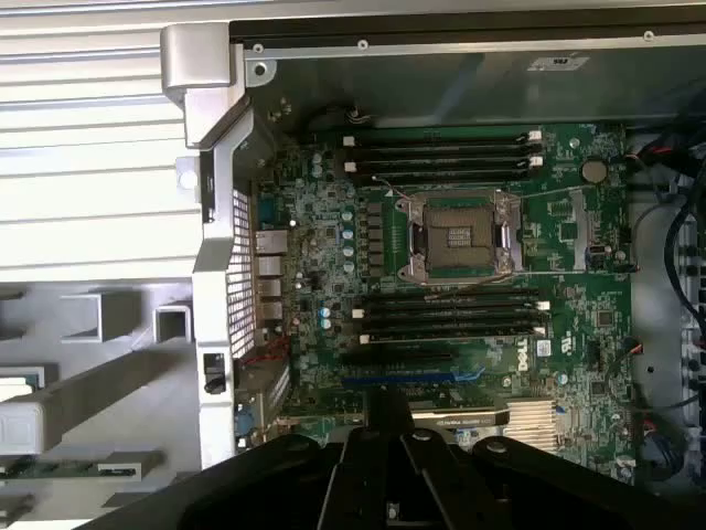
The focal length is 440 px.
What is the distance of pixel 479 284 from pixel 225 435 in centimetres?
23.3

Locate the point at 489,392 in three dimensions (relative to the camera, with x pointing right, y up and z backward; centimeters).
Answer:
(10.3, -9.2, -32.7)

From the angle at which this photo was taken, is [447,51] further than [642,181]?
No

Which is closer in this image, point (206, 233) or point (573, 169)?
point (206, 233)

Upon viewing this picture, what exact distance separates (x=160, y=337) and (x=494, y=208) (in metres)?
0.29

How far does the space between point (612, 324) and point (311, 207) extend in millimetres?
271

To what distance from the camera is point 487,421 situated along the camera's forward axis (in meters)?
0.29

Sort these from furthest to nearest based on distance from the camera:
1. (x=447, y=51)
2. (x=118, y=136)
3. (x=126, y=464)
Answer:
(x=118, y=136)
(x=126, y=464)
(x=447, y=51)

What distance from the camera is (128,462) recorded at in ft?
1.16

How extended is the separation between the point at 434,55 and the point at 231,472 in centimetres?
20.3

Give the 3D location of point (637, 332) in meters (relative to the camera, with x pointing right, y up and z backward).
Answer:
(0.249, -0.055, -0.376)

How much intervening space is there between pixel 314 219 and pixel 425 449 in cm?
27.8

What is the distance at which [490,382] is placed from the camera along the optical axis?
36.3 cm

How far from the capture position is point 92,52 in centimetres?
37.1

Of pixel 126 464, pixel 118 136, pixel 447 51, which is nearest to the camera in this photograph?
pixel 447 51

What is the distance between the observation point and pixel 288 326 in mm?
353

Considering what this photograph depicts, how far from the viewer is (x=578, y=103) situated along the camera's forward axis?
0.32 m

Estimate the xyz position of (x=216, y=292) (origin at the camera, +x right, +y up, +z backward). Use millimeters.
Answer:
(-65, -11, -207)

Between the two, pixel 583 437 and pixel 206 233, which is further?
pixel 583 437

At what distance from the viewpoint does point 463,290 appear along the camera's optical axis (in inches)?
14.09

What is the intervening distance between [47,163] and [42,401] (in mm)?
234

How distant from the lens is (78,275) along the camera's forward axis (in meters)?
0.37

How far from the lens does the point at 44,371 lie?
36.0cm
